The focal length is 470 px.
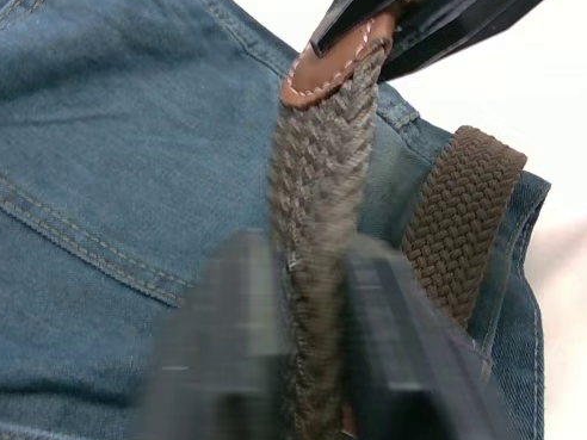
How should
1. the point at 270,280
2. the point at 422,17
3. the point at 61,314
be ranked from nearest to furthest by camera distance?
the point at 270,280
the point at 422,17
the point at 61,314

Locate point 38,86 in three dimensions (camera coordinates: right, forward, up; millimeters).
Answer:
(-99, 177, 52)

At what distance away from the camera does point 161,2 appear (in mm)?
219

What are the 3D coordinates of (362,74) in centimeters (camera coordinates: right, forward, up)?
(1.3, 9.0, 2.8)

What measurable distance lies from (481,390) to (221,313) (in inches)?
1.42

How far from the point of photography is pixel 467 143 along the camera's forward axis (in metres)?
0.190

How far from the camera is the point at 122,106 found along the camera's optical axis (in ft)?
0.632

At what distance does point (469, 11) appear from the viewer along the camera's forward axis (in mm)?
101

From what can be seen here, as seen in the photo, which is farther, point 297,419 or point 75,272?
point 75,272

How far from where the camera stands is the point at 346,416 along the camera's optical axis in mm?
73

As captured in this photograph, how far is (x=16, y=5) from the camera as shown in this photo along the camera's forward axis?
187 millimetres

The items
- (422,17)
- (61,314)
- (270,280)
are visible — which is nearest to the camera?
(270,280)

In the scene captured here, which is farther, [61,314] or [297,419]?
[61,314]

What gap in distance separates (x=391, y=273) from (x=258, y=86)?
17.0 centimetres

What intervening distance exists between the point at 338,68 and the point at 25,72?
0.140m

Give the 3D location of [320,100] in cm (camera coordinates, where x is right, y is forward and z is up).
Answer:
(0.5, 9.2, 2.3)

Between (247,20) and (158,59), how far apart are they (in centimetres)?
5.6

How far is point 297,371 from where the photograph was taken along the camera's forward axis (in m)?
0.072

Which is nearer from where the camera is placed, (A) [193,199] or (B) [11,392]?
(B) [11,392]

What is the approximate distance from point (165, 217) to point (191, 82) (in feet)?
0.247

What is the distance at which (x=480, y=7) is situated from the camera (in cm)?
10.1

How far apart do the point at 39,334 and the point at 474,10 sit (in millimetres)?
142

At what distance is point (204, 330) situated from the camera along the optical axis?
0.064 metres
